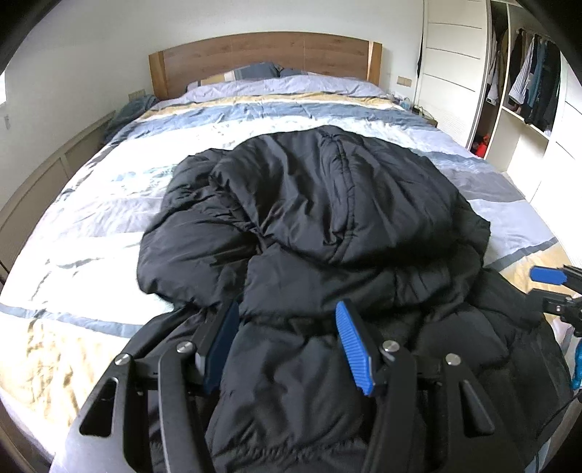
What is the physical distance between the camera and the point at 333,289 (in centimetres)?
16.6

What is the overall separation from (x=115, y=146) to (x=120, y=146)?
0.158 ft

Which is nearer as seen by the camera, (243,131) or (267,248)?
(267,248)

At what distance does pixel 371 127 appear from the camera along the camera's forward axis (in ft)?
2.290

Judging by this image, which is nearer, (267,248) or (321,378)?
(321,378)

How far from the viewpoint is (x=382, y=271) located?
169mm

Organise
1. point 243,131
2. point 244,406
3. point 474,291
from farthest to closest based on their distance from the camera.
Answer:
point 243,131 → point 474,291 → point 244,406

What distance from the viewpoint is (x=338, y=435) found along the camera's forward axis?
0.376ft

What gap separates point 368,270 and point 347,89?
150.6 cm

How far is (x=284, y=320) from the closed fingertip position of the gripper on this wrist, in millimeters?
50

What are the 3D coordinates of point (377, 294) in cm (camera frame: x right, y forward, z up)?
(7.1, 16.5, -3.8)

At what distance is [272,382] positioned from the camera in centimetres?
14.0

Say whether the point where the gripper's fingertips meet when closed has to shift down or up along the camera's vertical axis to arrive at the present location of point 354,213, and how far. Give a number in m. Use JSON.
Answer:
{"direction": "up", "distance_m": 0.060}

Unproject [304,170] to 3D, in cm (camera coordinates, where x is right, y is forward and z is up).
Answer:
(1.7, 23.0, 8.2)

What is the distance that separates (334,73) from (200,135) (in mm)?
1417

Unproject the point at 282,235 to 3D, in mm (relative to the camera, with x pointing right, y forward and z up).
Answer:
(-6, 195, 9)

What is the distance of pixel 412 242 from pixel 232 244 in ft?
0.515

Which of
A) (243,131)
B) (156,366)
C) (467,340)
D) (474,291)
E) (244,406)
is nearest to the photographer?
(156,366)

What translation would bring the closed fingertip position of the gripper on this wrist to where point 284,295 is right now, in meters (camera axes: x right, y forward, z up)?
(-0.003, 0.039, -0.003)

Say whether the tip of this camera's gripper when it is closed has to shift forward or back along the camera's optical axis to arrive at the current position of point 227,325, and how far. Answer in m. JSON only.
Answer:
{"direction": "back", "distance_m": 0.037}

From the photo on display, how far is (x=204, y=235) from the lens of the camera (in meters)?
0.208

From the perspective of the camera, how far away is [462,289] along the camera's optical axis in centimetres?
17.4

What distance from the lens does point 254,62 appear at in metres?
1.254

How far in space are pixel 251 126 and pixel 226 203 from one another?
0.574 meters

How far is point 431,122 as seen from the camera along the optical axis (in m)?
1.421

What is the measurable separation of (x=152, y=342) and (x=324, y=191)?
212 millimetres

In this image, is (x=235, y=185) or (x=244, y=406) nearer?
(x=244, y=406)
